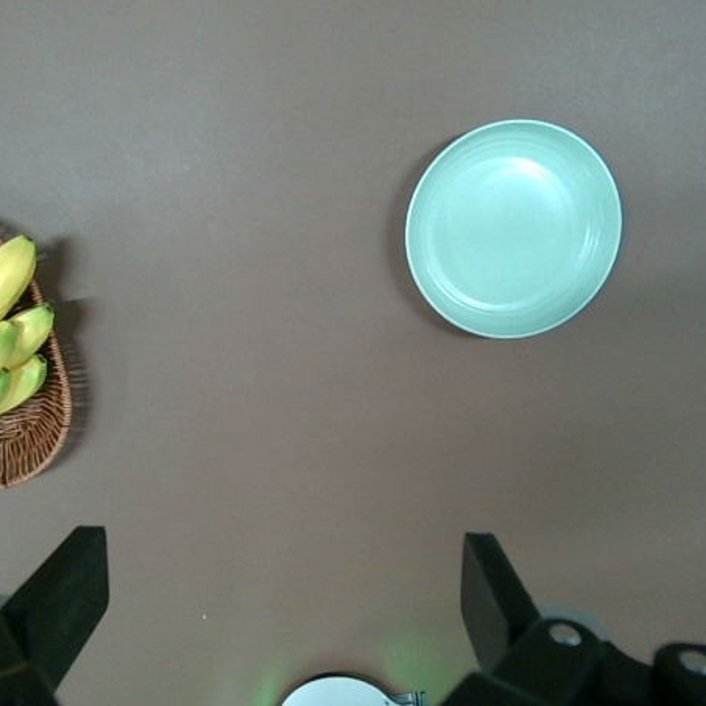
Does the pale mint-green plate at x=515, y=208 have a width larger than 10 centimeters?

Yes.

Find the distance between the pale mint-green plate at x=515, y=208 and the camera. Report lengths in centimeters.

I'd estimate 56.8 centimeters.

